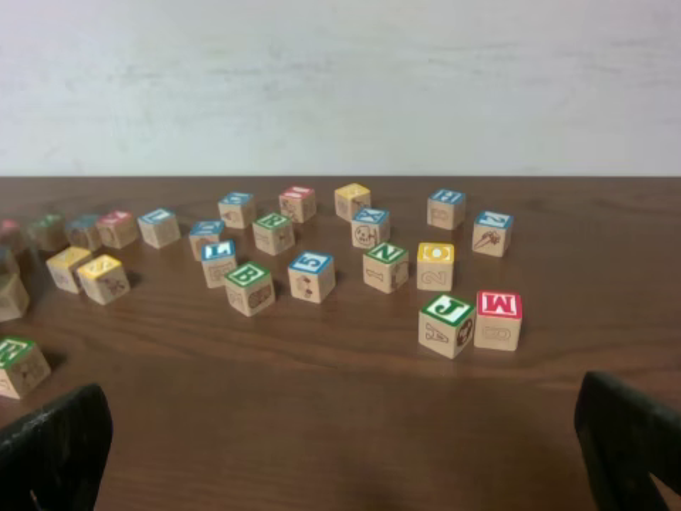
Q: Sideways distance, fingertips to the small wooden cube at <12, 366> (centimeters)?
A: Left 22.5 cm
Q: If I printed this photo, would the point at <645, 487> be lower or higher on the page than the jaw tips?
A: Lower
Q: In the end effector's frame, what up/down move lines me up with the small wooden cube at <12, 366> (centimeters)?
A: Down 13.3 cm
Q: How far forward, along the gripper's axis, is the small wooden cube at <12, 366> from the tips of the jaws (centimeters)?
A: 18.3 cm
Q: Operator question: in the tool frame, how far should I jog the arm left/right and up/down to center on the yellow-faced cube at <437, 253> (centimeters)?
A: Right 8.7 cm, down 9.1 cm
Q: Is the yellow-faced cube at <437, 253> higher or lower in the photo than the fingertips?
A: Higher
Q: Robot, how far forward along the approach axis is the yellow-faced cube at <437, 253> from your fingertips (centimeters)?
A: 28.5 cm
